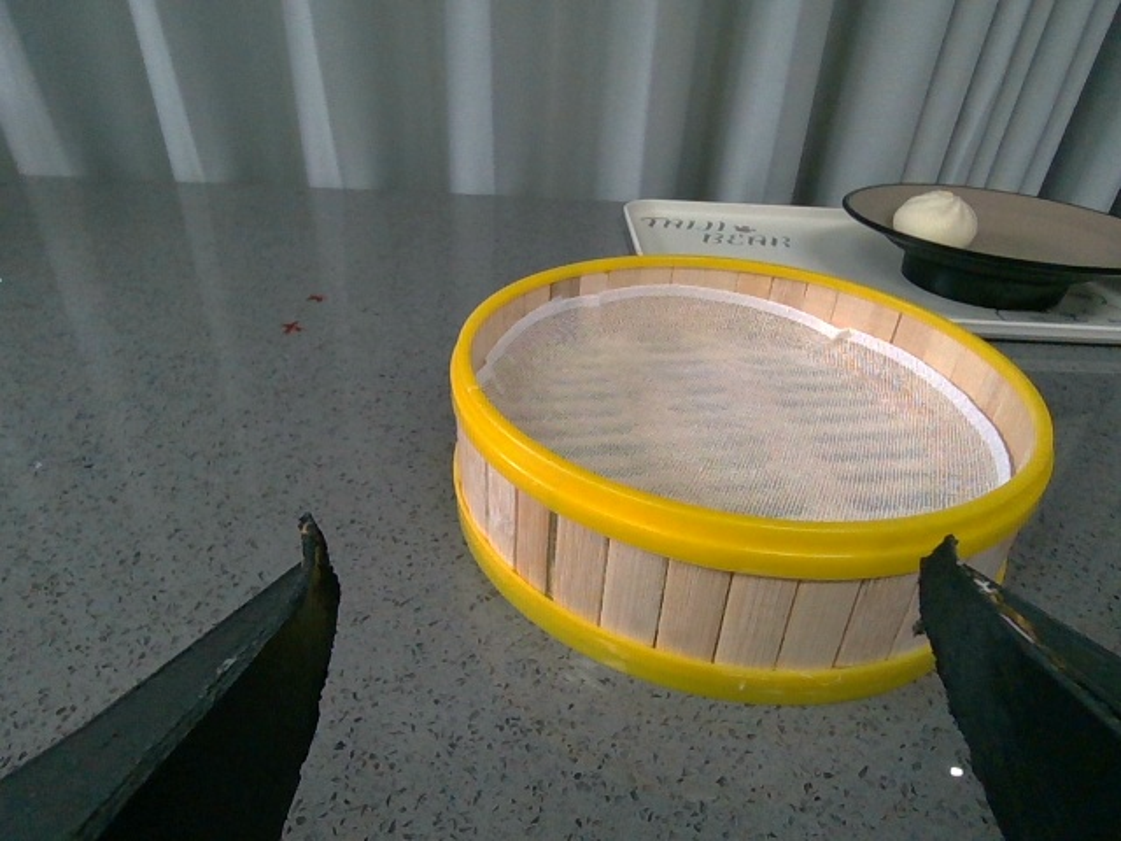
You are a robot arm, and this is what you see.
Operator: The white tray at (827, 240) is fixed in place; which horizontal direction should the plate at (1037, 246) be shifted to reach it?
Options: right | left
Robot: left
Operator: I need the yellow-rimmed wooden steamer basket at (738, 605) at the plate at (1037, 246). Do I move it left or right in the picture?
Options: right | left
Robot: right
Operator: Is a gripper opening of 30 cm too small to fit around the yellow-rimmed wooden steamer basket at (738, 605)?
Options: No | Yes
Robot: No
